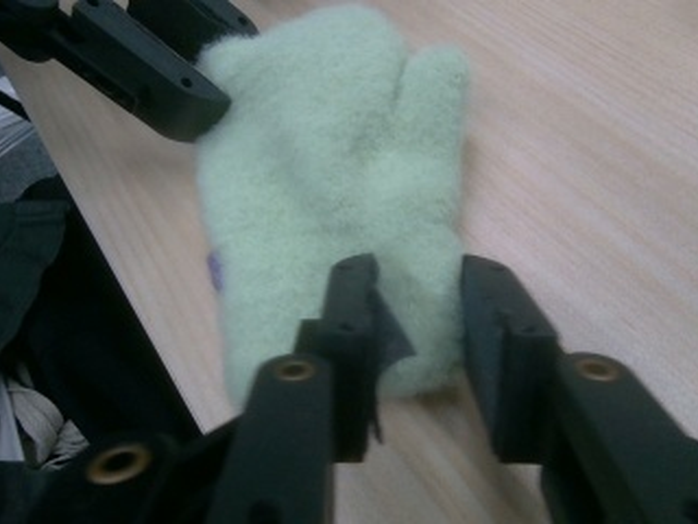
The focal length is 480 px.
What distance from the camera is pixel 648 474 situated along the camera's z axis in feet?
0.158

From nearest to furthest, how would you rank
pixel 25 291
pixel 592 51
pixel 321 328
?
pixel 321 328 → pixel 592 51 → pixel 25 291

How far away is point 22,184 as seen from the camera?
111.3 centimetres

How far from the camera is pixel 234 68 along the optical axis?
12.1 centimetres

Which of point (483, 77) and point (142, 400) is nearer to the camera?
point (483, 77)

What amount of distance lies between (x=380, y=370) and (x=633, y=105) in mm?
107

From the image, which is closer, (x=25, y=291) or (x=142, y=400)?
(x=142, y=400)

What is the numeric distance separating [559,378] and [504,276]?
0.079ft

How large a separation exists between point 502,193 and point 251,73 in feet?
0.237

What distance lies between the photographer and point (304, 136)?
0.102m

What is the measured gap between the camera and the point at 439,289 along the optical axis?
0.090 m

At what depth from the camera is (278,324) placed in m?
0.093

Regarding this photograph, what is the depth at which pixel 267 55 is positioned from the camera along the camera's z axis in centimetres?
11.6

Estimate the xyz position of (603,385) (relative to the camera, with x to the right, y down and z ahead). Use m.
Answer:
(0.034, 0.017, 0.062)

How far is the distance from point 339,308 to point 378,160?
0.129 feet

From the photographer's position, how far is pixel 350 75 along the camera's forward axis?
4.12 inches

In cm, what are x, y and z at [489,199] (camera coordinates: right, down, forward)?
(3.9, -1.7, 12.8)

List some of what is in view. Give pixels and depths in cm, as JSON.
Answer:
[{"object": "mitten", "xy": [337, 164], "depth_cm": 9.9}]
